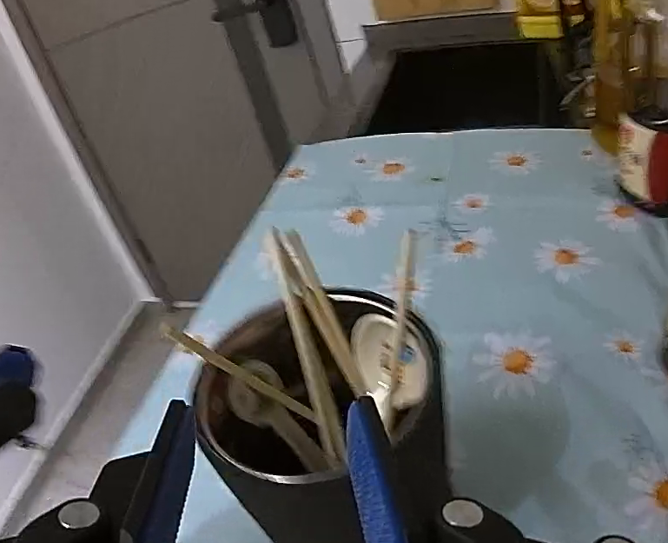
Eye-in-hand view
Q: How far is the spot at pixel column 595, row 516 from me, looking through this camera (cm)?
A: The camera is 28.2 cm from the spot at pixel column 595, row 516.
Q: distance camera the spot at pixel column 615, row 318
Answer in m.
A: I'd say 0.398 m.
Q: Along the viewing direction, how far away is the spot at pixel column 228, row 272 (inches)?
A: It's 22.4 in away.
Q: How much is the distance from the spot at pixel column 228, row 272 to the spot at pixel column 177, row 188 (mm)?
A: 1103 mm
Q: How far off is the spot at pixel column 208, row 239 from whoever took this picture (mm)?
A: About 1696 mm.
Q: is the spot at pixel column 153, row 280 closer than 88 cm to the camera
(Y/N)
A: N
